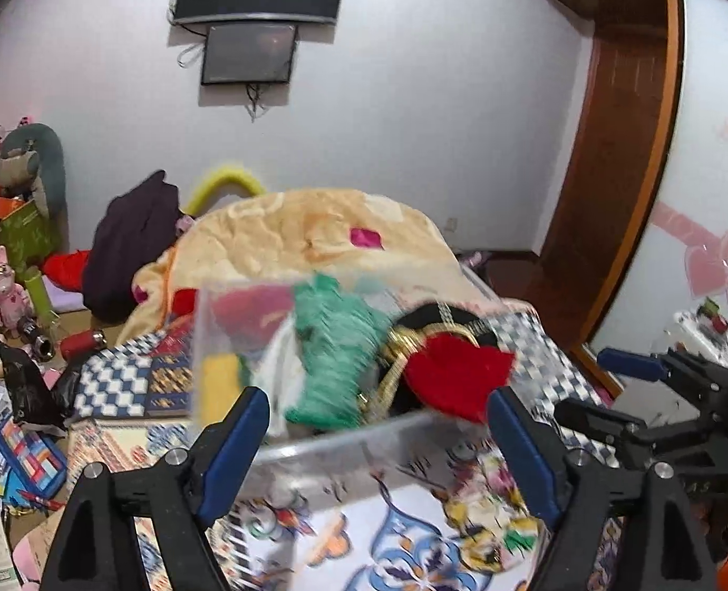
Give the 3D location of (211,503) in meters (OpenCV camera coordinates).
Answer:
(-0.038, 0.051, 0.061)

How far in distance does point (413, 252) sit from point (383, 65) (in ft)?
3.653

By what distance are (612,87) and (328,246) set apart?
86.61 inches

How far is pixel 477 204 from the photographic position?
76.02 inches

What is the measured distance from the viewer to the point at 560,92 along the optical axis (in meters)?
1.602

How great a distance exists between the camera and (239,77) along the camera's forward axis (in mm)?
1065

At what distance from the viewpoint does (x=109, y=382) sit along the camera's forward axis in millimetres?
231

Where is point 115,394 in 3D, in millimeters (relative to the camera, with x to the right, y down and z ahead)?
(-229, 87, 222)

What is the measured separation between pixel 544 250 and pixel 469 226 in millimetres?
731

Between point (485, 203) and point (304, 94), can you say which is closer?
point (304, 94)

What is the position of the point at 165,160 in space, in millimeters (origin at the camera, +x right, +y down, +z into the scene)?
(-927, -627, 1205)

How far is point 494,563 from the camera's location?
0.143 m

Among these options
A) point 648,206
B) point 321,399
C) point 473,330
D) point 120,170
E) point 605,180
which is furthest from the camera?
point 605,180

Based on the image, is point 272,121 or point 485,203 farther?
point 485,203

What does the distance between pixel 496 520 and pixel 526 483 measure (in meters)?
0.144

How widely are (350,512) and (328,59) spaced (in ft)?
5.269

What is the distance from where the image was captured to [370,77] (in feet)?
4.289

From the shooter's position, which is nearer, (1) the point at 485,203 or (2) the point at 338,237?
(2) the point at 338,237

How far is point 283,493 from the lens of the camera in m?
0.187

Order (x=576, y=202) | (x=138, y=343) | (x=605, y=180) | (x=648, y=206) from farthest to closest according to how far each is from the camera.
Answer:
(x=576, y=202) → (x=605, y=180) → (x=648, y=206) → (x=138, y=343)

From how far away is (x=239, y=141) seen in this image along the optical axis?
129.7 cm

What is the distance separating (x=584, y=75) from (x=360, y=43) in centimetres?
164.0

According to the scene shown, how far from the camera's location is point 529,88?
153.6 centimetres
